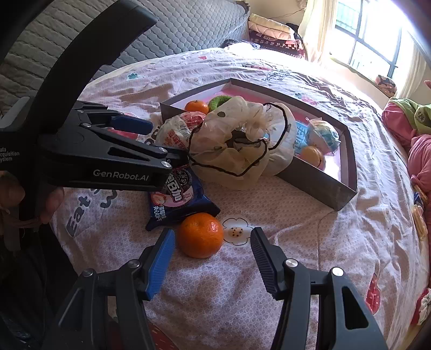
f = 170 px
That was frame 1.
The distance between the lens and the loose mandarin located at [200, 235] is 12.4 cm.
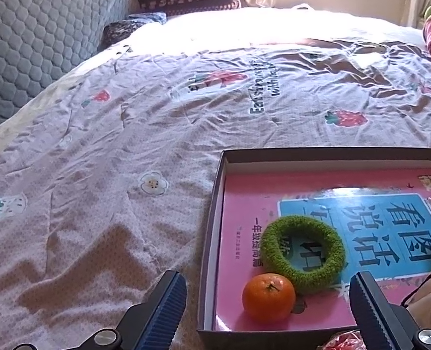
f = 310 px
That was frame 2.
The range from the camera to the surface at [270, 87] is 55.7 cm.
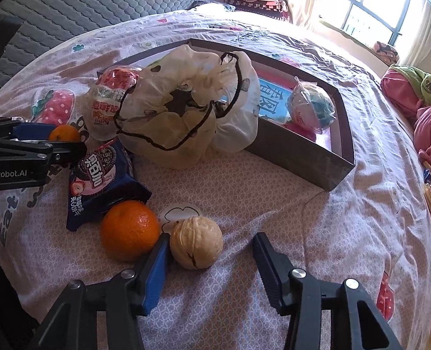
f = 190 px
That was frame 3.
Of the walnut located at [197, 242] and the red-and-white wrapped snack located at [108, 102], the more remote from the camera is the red-and-white wrapped snack.
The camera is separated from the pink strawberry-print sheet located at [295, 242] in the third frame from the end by 14.1 cm.
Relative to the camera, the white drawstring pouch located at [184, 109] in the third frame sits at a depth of 13.2 cm.
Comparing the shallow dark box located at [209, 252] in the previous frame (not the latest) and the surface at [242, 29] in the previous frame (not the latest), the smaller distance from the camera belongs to the shallow dark box located at [209, 252] in the previous frame (not the latest).
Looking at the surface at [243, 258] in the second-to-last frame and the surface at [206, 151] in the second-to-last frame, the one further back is the surface at [206, 151] in the second-to-last frame.
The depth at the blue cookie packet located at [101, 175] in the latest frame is 11.2 cm.
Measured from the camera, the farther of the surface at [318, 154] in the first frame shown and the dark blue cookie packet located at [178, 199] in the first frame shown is the surface at [318, 154] in the first frame shown.
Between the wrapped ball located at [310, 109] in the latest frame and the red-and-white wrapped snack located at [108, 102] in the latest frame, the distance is 17.5 cm.
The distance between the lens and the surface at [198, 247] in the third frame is 9.6 cm.
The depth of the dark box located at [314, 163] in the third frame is 14.3 cm.
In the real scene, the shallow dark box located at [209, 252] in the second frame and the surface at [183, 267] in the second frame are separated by 2.8 cm, point to point.
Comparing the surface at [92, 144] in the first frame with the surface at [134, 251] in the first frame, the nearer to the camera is the surface at [92, 144] in the first frame.
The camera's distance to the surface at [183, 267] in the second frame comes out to 25.3 cm.
